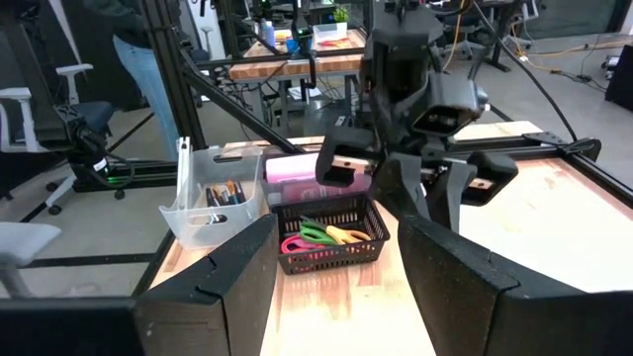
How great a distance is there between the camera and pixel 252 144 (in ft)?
2.13

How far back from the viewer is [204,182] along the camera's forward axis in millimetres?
621

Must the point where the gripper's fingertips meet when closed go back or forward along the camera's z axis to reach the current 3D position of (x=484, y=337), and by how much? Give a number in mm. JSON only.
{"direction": "back", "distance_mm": 47}

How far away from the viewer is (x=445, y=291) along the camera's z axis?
0.251 feet

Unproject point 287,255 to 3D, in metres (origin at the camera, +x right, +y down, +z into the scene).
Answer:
(-0.035, 0.103, 0.413)

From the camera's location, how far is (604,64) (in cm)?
333.7

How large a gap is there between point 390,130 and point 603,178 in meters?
0.49

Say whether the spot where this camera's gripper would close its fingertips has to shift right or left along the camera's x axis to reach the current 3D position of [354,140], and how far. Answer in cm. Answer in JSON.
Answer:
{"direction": "right", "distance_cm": 2.3}

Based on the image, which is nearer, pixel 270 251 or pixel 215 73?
pixel 270 251

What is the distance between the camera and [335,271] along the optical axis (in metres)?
0.44

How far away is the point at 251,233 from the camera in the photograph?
8.8cm

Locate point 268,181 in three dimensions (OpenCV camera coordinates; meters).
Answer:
(-0.074, 0.010, 0.519)

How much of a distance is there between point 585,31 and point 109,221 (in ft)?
20.05

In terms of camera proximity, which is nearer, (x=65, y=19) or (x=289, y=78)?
(x=289, y=78)

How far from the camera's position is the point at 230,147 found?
0.64 meters

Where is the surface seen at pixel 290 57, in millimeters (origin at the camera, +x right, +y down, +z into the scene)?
(-118, -571, 1564)

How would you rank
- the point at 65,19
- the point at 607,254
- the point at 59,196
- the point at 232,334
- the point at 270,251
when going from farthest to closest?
the point at 65,19, the point at 59,196, the point at 607,254, the point at 270,251, the point at 232,334

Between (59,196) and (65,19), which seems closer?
(59,196)

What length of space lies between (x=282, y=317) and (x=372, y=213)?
0.617 ft

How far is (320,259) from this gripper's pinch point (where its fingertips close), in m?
0.33

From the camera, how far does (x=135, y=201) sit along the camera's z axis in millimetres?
2223

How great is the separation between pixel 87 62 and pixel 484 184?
422.3cm

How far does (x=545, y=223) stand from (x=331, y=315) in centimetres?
35.5

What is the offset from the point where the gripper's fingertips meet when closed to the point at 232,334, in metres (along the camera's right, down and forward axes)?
(-0.027, 0.013, -0.046)

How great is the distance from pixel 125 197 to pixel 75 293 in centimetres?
84.7

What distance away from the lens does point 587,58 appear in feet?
12.12

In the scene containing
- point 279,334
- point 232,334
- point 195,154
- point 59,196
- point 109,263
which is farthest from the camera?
point 59,196
